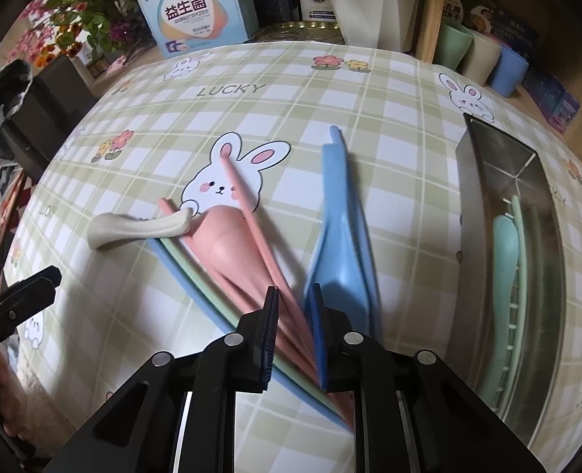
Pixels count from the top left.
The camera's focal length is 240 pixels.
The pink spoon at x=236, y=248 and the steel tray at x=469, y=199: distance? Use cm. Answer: 16.4 cm.
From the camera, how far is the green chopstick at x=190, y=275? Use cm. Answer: 14.8 cm.
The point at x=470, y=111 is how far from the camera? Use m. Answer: 0.198 m.
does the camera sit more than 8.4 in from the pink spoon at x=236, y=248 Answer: No.
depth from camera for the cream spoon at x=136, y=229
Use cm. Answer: 16.0 cm.
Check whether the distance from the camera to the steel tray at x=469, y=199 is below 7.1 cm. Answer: No.
